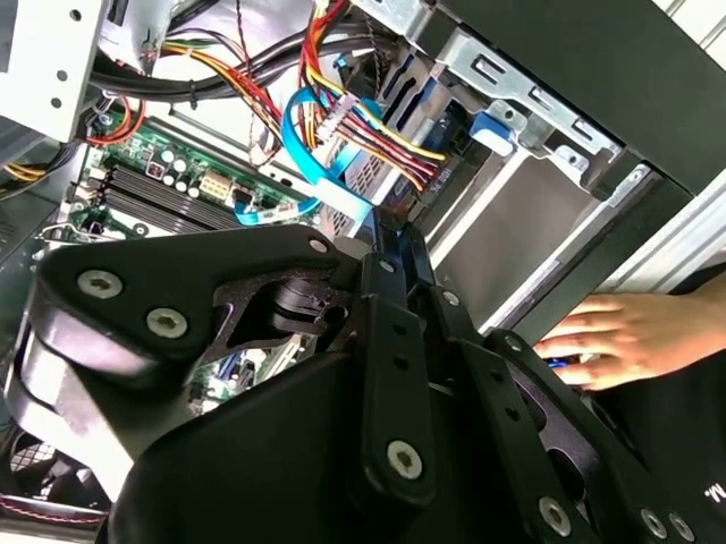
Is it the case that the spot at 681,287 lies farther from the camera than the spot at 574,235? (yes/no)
yes
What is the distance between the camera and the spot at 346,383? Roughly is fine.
It's roughly 84 mm from the lens.
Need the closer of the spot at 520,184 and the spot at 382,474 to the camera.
Looks like the spot at 382,474.
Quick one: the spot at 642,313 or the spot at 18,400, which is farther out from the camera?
I think the spot at 642,313.
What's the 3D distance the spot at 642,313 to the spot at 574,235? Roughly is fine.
About 304 mm apart.
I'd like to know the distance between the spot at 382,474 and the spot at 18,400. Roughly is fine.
Straight line: 65 mm.
